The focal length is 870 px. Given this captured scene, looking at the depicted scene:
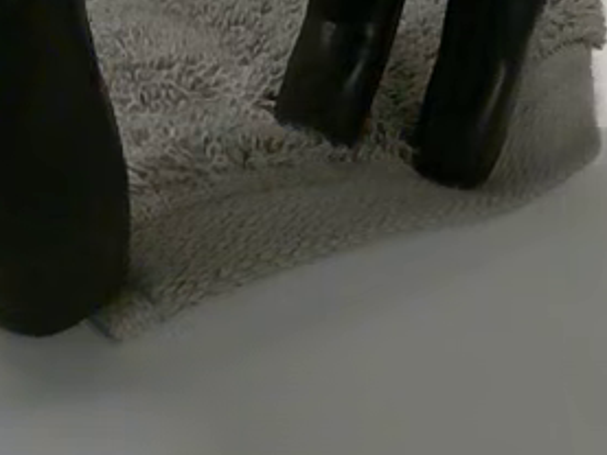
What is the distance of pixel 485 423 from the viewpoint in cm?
22.2

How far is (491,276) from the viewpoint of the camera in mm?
257

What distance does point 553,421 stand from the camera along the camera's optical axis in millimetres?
224

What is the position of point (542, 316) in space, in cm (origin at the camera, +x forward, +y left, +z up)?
(24.8, -7.0, -2.6)

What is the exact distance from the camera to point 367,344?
236 mm

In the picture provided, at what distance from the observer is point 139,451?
0.21m

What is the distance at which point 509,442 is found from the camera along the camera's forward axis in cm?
21.8

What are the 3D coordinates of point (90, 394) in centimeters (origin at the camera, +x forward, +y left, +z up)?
(21.5, 5.2, -4.1)

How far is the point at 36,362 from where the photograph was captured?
22.0 cm

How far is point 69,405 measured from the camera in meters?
0.21

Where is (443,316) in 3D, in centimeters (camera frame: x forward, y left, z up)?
(24.5, -4.0, -2.6)

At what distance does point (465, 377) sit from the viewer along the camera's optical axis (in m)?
0.23
